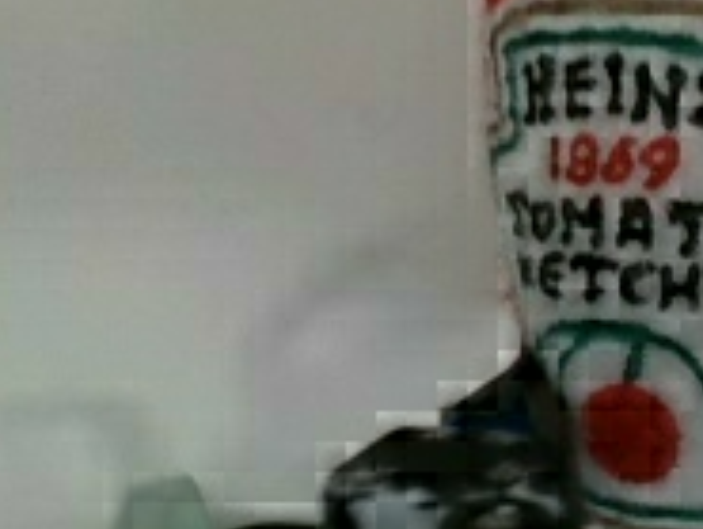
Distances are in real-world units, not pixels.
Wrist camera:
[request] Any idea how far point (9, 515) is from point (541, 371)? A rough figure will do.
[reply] distance from point (9, 515) to point (541, 371) is roughly 0.14m
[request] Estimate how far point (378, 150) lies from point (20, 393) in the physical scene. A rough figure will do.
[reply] Taking depth into account, point (20, 393) and point (378, 150) are 0.09m apart.
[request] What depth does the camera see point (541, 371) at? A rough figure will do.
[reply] Point (541, 371) is at a depth of 0.15m.
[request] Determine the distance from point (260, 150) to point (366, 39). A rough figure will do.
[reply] Point (260, 150) and point (366, 39) are 0.03m apart.
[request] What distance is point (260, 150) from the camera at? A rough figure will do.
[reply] The scene depth at point (260, 150) is 0.24m.
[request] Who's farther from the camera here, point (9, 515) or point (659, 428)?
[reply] Measured from the camera, the farther of point (9, 515) and point (659, 428) is point (9, 515).
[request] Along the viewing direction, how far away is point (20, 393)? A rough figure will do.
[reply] Seen from the camera, point (20, 393) lies at a depth of 0.25m.
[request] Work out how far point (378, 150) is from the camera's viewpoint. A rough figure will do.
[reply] Point (378, 150) sits 0.24m from the camera.
